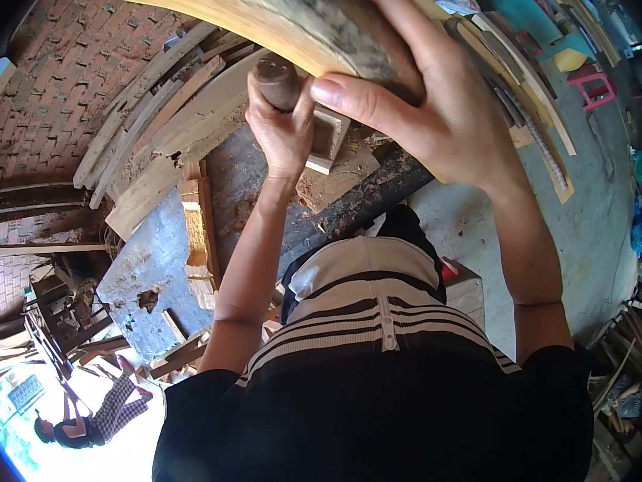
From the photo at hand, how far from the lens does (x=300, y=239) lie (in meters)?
0.617

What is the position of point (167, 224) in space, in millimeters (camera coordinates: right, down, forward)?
(-460, -51, 637)

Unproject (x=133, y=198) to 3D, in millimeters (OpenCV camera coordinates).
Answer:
(-839, -192, 857)

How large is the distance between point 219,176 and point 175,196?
6.19 inches

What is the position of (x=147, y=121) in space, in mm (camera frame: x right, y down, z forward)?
(-758, -522, 790)

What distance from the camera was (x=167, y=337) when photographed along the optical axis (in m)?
0.722

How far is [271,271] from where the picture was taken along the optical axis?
320 mm

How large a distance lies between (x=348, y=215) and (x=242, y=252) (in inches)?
13.88

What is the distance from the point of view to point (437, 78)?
3.53 inches

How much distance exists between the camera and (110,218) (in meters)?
0.852

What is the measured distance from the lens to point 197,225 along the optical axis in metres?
0.616

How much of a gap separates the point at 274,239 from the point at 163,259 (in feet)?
1.856

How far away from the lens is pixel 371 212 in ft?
1.976

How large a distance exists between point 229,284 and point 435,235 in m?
1.210

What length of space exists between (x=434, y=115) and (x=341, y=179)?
349 mm

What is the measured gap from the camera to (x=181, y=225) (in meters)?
0.636

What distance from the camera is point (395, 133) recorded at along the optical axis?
0.104 metres

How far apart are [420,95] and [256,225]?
8.82 inches
